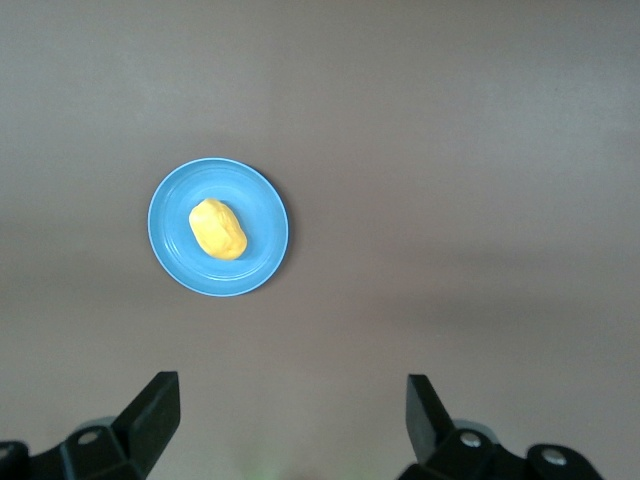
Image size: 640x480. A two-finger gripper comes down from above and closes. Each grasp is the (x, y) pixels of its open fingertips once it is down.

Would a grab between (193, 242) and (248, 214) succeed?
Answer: Yes

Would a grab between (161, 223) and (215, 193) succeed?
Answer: No

